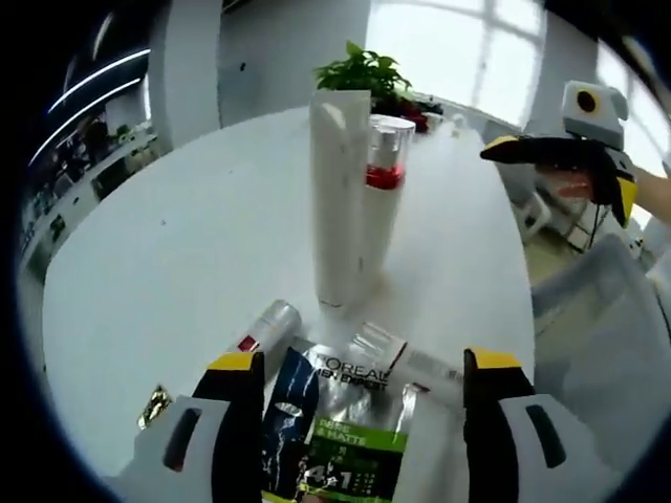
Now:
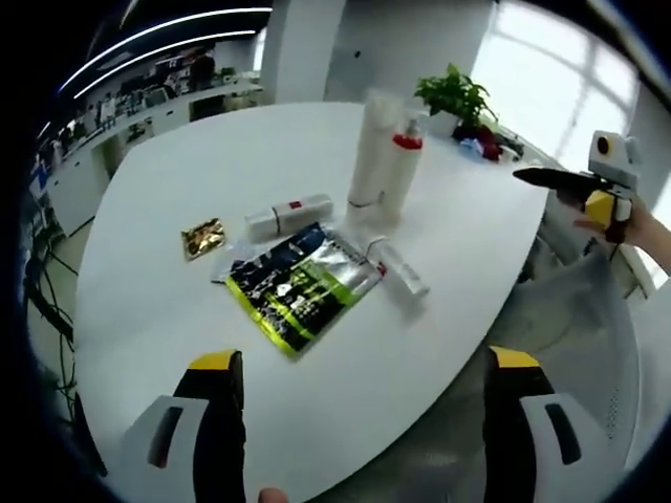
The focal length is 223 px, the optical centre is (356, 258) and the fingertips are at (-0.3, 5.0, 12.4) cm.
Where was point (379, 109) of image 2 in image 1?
[339, 129]
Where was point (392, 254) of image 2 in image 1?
[423, 365]
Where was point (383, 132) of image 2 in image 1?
[350, 166]
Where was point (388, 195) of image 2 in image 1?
[368, 260]
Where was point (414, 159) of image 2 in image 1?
[395, 197]
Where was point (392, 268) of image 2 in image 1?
[436, 385]
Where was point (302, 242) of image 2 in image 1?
[292, 394]
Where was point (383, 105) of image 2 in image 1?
[343, 122]
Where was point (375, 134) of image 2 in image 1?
[340, 173]
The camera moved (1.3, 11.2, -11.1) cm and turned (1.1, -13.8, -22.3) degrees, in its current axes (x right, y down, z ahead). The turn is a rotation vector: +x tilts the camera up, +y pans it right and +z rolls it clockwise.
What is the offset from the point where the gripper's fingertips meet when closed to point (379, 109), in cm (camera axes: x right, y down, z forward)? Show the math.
In image 1: (339, 129)
Lens distortion: noticeable, but triangulation still works here
Without the rotation = (339, 129) rotated by (-1.1, 13.8, 22.3) degrees = (443, 144)
Parallax in x = 443 - 379 = 64 px
Pixels from centre = 443 - 356 = 87 px
Depth = (focal length · move right - pixels from centre · move ahead) / parallax = (223 · 1.3 - 87 · (-11.1)) / 64 = (289.9 - (-965.7)) / 64 = 1255.6 / 64 = 19.6 cm
Right of the camera ≈ 2.4 cm
Down from the camera ≈ -15.8 cm
From the fingertips = (right, down, depth) - fingertips = (2.4, -15.8, 19.6) - (-0.3, 5.0, 12.4) = (2.7, -20.8, 7.2) cm
Is that point where the fingertips would close? no
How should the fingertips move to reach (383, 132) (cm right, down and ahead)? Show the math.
In image 1: (350, 166)
Lens distortion: too large to triangulate
Depth by eye ≈ 22.4 cm
Right of the camera ≈ 3.0 cm
Down from the camera ≈ -14.4 cm
From the fingertips = (right, down, depth) - fingertips = (3.0, -14.4, 22.4) - (-0.3, 5.0, 12.4) = (3.3, -19.4, 10.0) cm
Is that point where the fingertips would close? no
